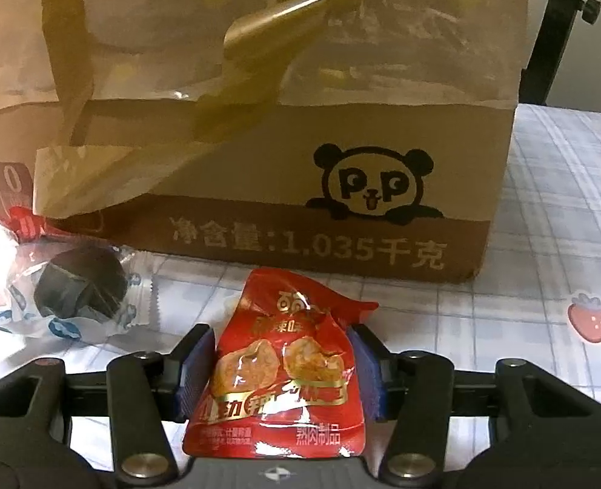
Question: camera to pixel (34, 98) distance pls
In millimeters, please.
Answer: 170 millimeters

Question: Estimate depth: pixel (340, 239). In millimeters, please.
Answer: 183 millimeters

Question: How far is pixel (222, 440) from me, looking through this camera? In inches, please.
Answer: 4.3 inches

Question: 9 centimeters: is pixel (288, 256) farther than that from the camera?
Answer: yes

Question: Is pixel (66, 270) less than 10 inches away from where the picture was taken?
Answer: yes

